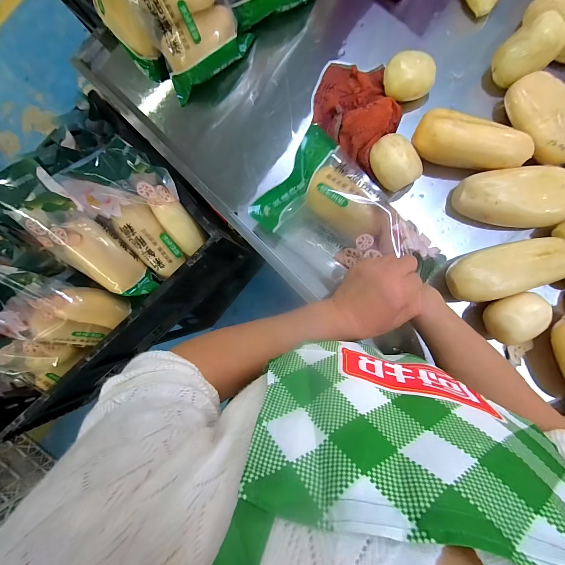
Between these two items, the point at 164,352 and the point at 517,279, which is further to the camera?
the point at 517,279

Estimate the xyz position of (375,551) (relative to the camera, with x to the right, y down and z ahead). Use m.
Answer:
(0.043, 0.124, 0.131)

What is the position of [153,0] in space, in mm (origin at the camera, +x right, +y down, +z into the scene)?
(-196, -429, 432)

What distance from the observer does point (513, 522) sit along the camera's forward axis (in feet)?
0.439

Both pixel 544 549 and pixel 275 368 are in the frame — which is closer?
pixel 544 549

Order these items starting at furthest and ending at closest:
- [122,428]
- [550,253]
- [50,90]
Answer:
1. [50,90]
2. [550,253]
3. [122,428]

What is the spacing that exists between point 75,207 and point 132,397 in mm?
340

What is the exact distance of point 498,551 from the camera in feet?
0.393

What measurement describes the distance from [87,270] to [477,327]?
0.666 meters

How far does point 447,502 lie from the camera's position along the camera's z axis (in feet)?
0.449

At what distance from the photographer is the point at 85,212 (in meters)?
0.456

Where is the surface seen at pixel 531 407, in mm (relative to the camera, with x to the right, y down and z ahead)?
(267, 133, 304)

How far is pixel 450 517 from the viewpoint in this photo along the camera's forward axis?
13.0cm

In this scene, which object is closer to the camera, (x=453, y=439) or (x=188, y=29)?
(x=453, y=439)

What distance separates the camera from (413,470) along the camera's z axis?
156 millimetres

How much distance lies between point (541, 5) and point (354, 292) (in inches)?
21.13

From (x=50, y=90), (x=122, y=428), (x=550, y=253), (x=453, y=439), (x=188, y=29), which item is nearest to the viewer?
(x=453, y=439)

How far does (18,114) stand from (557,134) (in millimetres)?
2483

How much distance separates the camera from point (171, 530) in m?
0.126

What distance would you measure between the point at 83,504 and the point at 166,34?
0.622 metres

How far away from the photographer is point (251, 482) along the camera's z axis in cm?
14.4

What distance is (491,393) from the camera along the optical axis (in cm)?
30.8

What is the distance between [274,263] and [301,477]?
37.5cm
